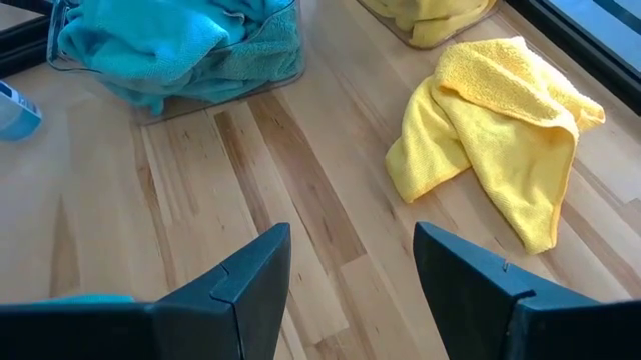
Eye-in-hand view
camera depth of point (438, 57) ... 39.6 centimetres
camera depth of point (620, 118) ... 33.7 centimetres
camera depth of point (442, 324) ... 8.7 centimetres
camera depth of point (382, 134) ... 35.8 centimetres
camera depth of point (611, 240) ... 28.8 centimetres
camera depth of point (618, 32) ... 37.2 centimetres
